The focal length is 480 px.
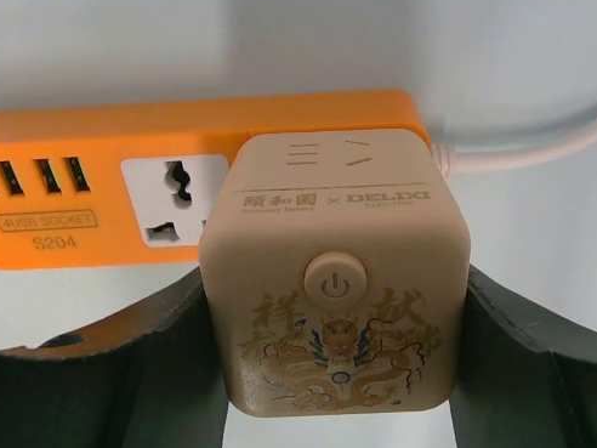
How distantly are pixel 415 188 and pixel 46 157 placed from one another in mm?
107

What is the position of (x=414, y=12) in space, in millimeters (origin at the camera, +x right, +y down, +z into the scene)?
(34, -61, 132)

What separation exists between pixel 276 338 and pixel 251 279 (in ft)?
0.047

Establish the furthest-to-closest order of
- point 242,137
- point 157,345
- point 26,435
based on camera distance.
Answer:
point 242,137 > point 157,345 > point 26,435

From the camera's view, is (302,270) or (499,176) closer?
(302,270)

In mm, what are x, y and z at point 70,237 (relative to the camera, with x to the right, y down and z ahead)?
(-71, 4, 156)

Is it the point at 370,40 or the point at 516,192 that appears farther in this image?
the point at 516,192

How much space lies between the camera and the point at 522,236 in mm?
177

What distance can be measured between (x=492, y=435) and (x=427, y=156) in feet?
0.200

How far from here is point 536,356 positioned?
6.4 cm

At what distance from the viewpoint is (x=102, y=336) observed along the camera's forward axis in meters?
0.081

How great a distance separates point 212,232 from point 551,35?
115 mm

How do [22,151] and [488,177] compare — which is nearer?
[22,151]

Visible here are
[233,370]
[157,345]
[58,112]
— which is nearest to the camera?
[157,345]

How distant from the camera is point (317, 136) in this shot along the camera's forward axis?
0.406ft

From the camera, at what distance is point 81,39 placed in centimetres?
14.7

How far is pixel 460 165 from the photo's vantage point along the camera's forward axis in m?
0.158

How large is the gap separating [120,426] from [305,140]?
78mm

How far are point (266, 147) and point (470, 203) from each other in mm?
88

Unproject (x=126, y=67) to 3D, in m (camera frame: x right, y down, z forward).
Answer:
(-0.053, -0.049, 0.151)

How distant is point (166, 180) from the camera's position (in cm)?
14.1

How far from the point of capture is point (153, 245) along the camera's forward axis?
6.08 inches

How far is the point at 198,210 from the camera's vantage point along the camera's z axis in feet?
0.481
